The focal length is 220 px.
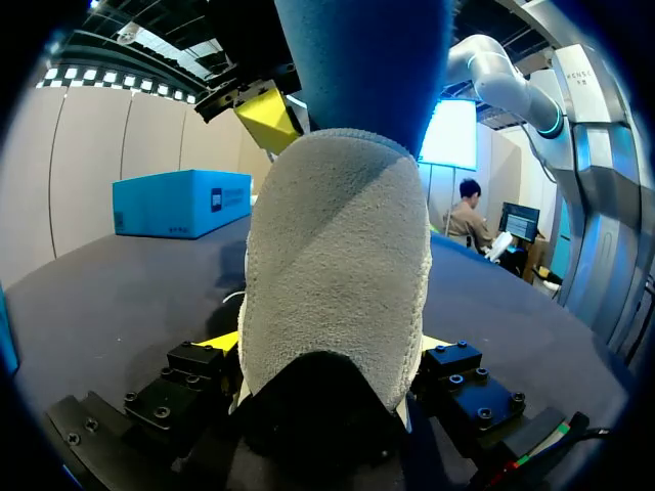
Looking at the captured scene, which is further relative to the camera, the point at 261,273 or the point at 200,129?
the point at 200,129

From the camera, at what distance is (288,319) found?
0.068m

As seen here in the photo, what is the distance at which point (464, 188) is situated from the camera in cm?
159.2

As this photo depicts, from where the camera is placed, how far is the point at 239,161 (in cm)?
244.6

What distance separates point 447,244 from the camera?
50.1 centimetres

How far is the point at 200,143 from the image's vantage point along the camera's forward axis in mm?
1995

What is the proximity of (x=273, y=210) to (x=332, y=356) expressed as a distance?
0.170ft

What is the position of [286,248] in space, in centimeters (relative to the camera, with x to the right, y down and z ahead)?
(-1.3, -0.1, 7.0)

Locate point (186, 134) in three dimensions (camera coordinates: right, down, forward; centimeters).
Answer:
(-157.3, -131.9, 182.0)

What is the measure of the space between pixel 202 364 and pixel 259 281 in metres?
0.041

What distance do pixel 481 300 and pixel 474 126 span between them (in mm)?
1847

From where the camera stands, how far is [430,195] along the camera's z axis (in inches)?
80.35

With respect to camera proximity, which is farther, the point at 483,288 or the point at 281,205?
the point at 483,288

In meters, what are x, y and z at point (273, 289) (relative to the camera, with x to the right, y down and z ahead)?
(-0.017, 0.013, 0.070)

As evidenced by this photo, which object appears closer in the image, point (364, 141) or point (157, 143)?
point (364, 141)

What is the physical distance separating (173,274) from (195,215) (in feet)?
0.626

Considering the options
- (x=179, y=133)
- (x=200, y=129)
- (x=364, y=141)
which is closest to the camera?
(x=364, y=141)

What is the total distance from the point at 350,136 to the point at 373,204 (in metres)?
0.023

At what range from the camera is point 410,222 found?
0.228 ft

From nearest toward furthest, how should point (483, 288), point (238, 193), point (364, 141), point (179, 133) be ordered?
point (364, 141) < point (483, 288) < point (238, 193) < point (179, 133)

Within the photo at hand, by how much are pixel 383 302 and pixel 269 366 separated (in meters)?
0.045

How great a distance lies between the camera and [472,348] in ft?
0.243

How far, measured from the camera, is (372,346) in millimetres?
65
